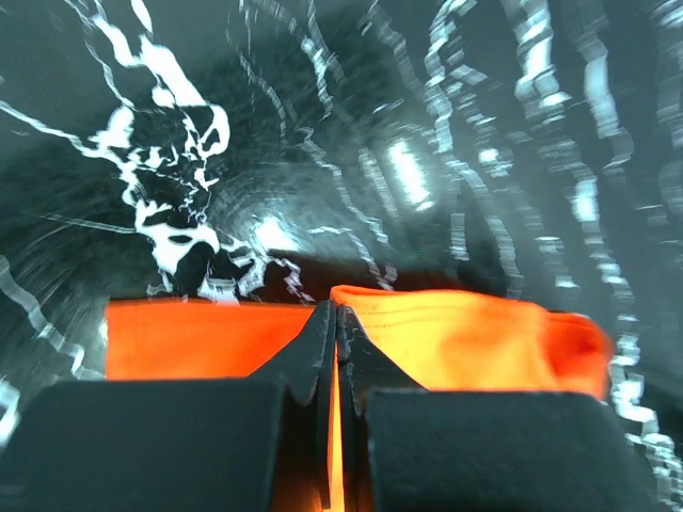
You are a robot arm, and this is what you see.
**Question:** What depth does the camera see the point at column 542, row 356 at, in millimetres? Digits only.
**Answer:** 254

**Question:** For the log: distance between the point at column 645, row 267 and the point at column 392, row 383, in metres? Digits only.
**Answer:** 0.301

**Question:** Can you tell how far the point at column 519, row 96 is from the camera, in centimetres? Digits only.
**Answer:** 23.4

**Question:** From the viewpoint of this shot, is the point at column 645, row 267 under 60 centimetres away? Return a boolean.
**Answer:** True

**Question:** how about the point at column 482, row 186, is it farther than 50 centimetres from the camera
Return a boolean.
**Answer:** False

